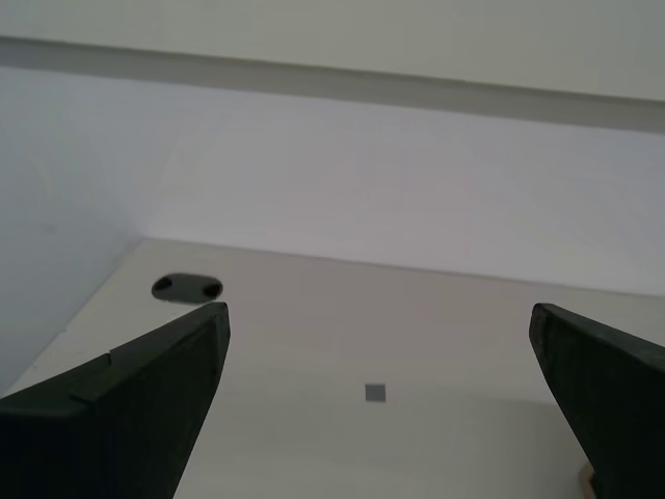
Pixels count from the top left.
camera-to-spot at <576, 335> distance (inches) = 3.5
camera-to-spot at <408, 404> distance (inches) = 17.9
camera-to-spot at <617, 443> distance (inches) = 3.1
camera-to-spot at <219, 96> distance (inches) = 21.2
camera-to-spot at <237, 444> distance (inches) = 15.9
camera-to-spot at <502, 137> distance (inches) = 21.6
